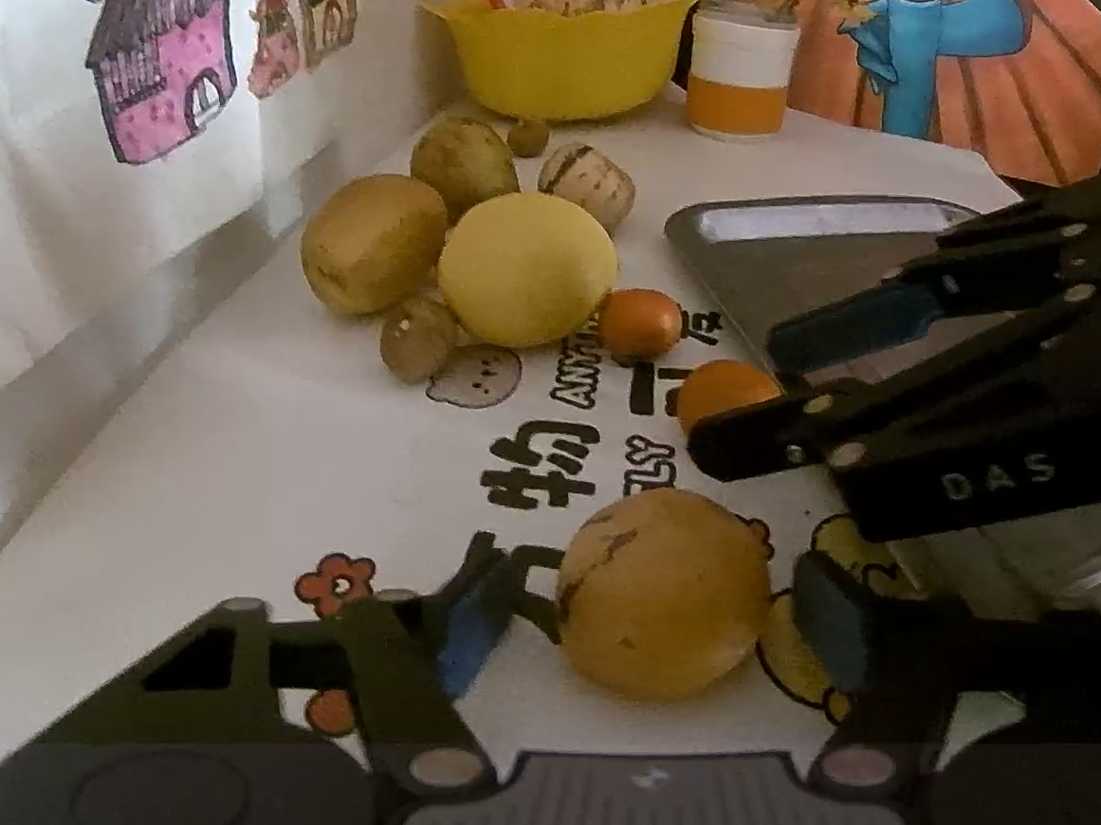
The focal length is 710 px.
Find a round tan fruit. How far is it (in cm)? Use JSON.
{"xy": [665, 593], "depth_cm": 12.9}
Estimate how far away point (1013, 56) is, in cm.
76.1
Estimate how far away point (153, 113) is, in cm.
19.1
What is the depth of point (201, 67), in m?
0.21
